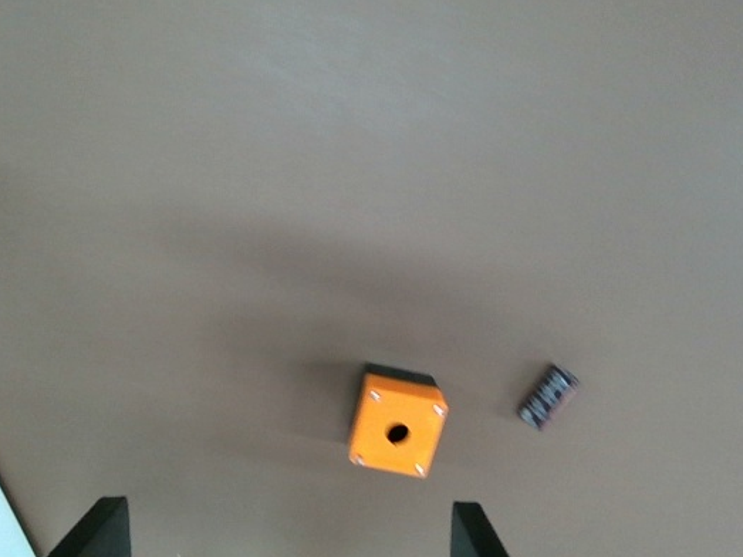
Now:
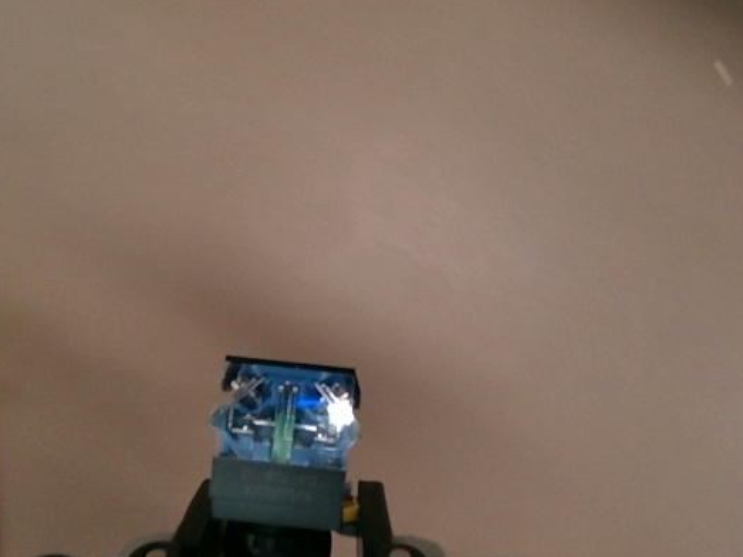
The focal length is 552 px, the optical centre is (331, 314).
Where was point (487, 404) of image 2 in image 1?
[330, 137]
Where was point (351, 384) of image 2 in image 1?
moved
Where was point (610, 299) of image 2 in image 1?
[414, 1]
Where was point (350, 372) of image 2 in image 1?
moved
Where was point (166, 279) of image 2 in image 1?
[4, 99]
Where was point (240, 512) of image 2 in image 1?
moved
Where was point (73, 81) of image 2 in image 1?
out of view
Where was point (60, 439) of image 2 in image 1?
out of view
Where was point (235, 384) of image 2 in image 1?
moved
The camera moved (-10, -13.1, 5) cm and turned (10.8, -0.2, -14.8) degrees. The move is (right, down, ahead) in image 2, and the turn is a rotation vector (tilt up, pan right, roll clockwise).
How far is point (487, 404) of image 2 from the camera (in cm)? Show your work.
In image 1: (330, 137)
Lens distortion: small
Without the rotation = (330, 137) rotated by (-10.8, 0.2, 14.8) degrees = (362, 251)
Parallax in y = 251 − 404 = -153 px
Pixels from centre = 251 − 314 = -63 px
Depth = (focal length × move down − pixels from centre × move ahead) / parallax = (552 × (-13.1) − (-63) × 5) / (-153) = (-7231.2 − (-315)) / (-153) = -6916.2 / (-153) = 45.2 cm
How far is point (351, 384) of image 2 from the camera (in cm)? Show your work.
In image 1: it moved, so can't triangulate
Depth by eye ≈ 14.1 cm
